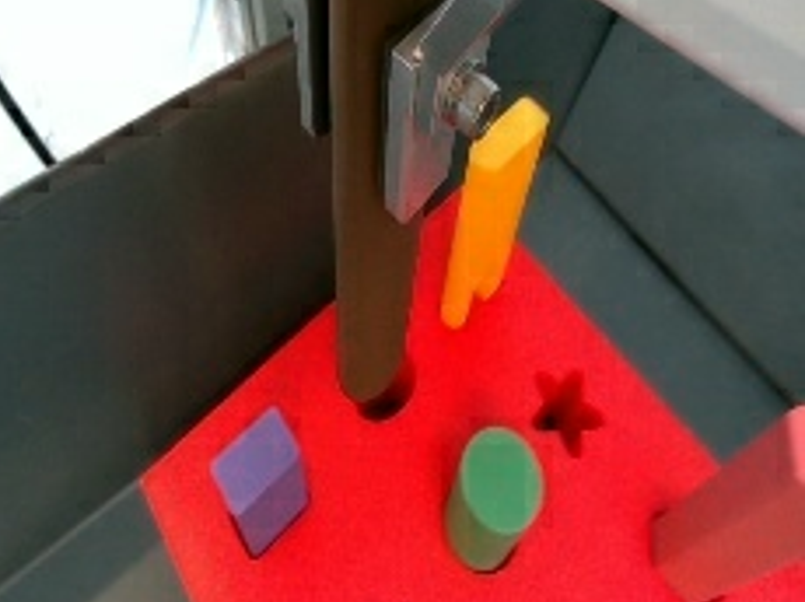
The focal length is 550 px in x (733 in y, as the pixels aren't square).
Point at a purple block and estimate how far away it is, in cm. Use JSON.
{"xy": [260, 481], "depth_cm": 21.9}
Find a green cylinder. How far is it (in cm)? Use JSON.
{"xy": [495, 498], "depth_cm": 21.5}
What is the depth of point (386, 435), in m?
0.279
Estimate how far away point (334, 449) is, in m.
0.276
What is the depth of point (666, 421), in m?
0.280
